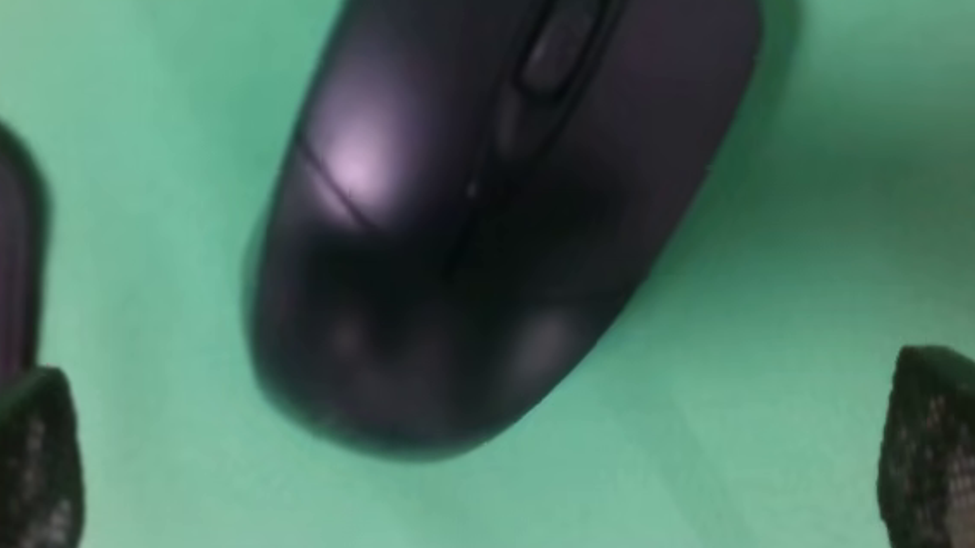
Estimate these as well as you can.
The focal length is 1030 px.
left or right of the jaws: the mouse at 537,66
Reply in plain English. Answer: To center on the mouse at 537,66, the arm must translate right.
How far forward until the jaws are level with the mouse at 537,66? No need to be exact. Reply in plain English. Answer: Measured along the approach axis, the fingertips are short of the mouse at 537,66 by 4 centimetres.
